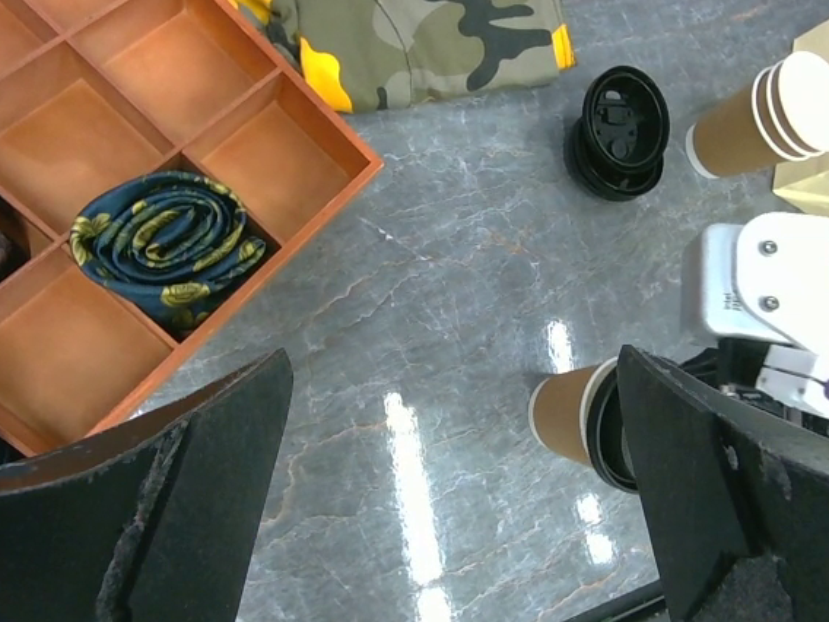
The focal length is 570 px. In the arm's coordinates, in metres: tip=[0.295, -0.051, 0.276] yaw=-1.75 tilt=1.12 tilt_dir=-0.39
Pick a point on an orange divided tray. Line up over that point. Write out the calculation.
Orange divided tray: pixel (124, 70)
Spot straight below the gripper: (305, 391)
Gap right in the image ~ -0.128 m
Gap up in the image ~ 0.204 m
Image right, in the arm's axes = (cos(yaw), sin(yaw)) = (cos(-1.75), sin(-1.75)) = (-0.178, -0.984)
Image up, in the arm's axes = (-sin(yaw), cos(yaw)) = (0.984, -0.178)
Move = gap right * image right + gap up * image up = -0.128 * (-0.178, -0.984) + 0.204 * (0.984, -0.178) = (0.224, 0.090) m
New position = tip + move = (0.295, -0.051) + (0.224, 0.090) = (0.519, 0.039) m
Length of the move = sqrt(0.224**2 + 0.090**2) = 0.241 m
Lined up before the move (within 0.02 m)? 0.241 >= 0.02, so no
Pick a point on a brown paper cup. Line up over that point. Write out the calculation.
Brown paper cup: pixel (559, 405)
Spot straight below the gripper: (305, 391)
Gap right in the image ~ 0.167 m
Gap up in the image ~ -0.010 m
Image right, in the arm's axes = (cos(yaw), sin(yaw)) = (cos(-1.75), sin(-1.75)) = (-0.178, -0.984)
Image up, in the arm's axes = (-sin(yaw), cos(yaw)) = (0.984, -0.178)
Move = gap right * image right + gap up * image up = 0.167 * (-0.178, -0.984) + (-0.010) * (0.984, -0.178) = (-0.040, -0.163) m
New position = tip + move = (0.295, -0.051) + (-0.040, -0.163) = (0.255, -0.214) m
Length of the move = sqrt((-0.040)**2 + (-0.163)**2) = 0.168 m
Lined up before the move (within 0.02 m)? 0.168 >= 0.02, so no
